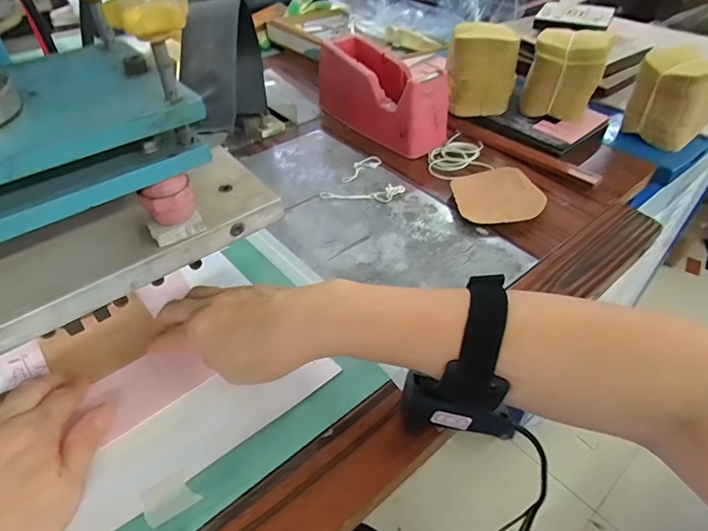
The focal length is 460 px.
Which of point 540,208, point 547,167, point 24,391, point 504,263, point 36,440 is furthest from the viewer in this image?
point 547,167

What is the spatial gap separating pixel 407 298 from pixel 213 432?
16.3cm

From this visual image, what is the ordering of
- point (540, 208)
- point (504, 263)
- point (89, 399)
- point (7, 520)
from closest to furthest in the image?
1. point (7, 520)
2. point (89, 399)
3. point (504, 263)
4. point (540, 208)

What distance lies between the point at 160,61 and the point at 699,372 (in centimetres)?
31.0

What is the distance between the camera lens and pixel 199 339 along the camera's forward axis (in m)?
0.294

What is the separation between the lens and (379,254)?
45.1 cm

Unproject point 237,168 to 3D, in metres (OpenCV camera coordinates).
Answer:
(-0.092, -0.077, 0.363)

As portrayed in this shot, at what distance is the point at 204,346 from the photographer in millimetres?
293

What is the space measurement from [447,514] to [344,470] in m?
0.788

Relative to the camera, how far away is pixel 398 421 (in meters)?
0.324

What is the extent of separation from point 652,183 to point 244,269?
510 millimetres

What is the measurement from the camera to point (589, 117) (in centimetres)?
59.7

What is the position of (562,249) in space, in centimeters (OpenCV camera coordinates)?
(20.6, -1.6, 45.3)

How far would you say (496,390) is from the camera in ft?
0.853

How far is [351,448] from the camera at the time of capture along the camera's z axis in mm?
310

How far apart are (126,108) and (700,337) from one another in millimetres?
315

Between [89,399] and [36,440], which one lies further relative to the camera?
[89,399]

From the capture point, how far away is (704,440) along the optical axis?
0.223 m

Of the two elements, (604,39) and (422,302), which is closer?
(422,302)

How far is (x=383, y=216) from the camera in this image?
493 millimetres

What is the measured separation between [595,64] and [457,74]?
15.6 centimetres

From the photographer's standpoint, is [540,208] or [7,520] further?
[540,208]

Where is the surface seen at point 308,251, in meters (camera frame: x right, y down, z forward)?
(-0.045, -0.014, 0.455)
